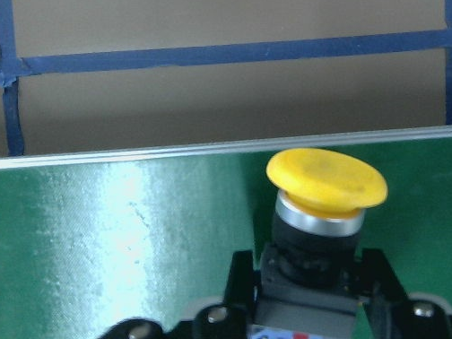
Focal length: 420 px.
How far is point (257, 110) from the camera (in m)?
0.230
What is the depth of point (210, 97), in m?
0.230
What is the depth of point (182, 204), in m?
0.166
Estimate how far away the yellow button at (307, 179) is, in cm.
14.5
